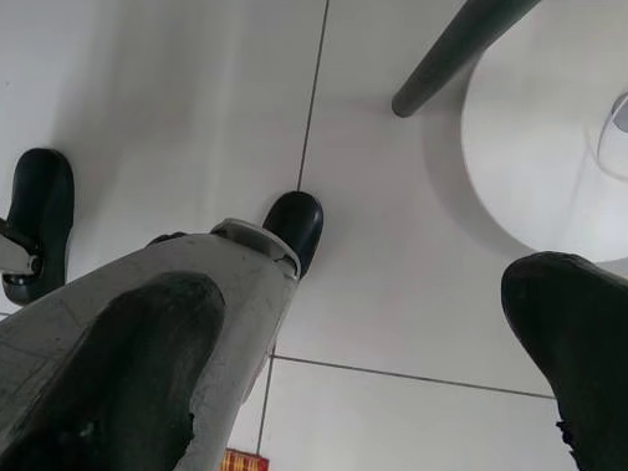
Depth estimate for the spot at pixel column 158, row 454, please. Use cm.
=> 7.4
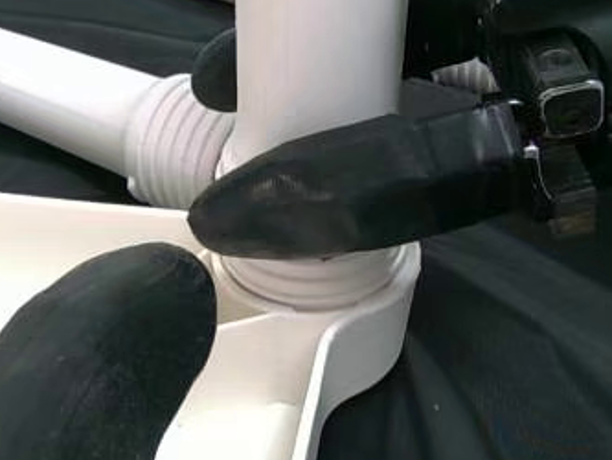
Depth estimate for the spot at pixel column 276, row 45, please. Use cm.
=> 15.6
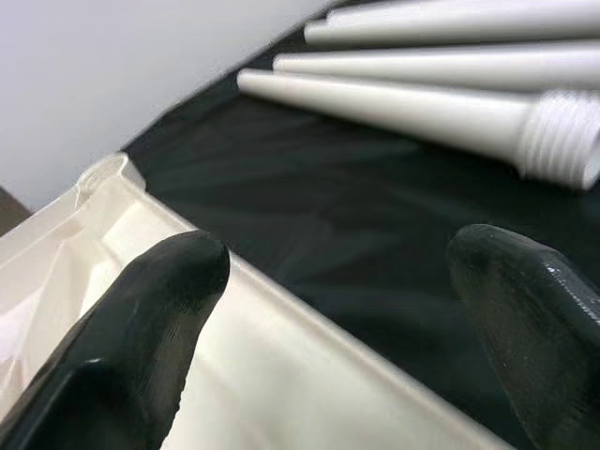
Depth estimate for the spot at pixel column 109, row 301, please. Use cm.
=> 6.4
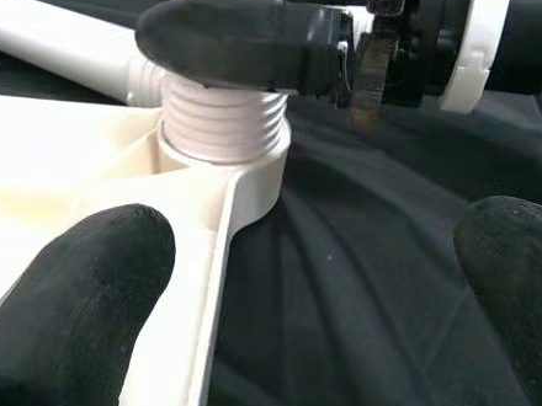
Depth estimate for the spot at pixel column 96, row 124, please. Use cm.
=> 22.4
